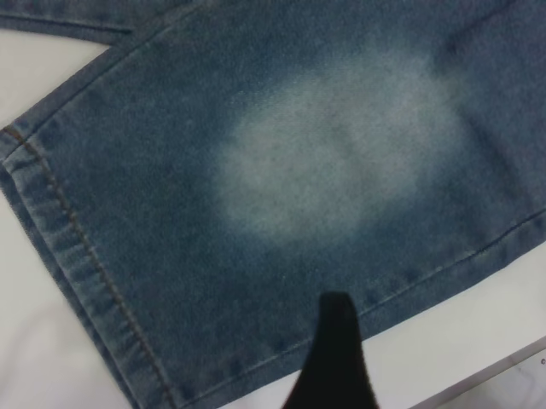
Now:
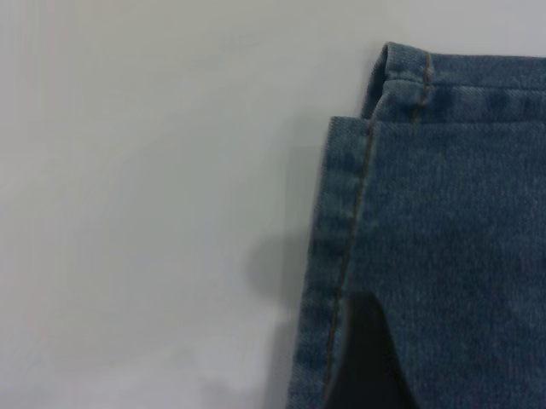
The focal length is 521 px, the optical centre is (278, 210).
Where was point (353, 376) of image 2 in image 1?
on the gripper
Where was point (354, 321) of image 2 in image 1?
on the gripper
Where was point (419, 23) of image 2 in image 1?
out of view
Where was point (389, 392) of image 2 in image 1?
on the gripper
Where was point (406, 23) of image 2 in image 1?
out of view
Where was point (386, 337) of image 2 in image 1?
on the gripper
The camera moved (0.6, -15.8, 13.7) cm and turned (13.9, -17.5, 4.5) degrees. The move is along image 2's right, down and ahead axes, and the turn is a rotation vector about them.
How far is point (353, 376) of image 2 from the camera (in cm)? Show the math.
In image 1: it moves with the camera, so can't triangulate
Estimated depth ≈ 9.0 cm
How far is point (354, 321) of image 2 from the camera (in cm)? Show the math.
In image 1: it moves with the camera, so can't triangulate
Estimated depth ≈ 11.0 cm
